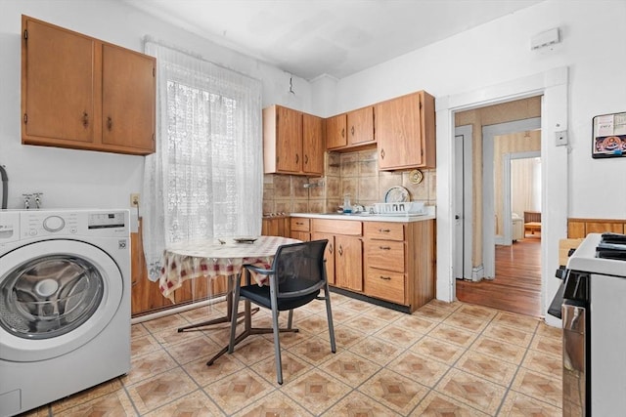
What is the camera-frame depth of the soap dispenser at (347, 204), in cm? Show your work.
Edge pixels: (347, 194), (347, 213)
True span parallel to the image plane ≈ 25.7 cm
Span in the image = 213 - 194 = 19 px
Focal length ≈ 300 px
Depth = focal length × true span / span in the image = 300 × 25.7 / 19 = 405.8 cm
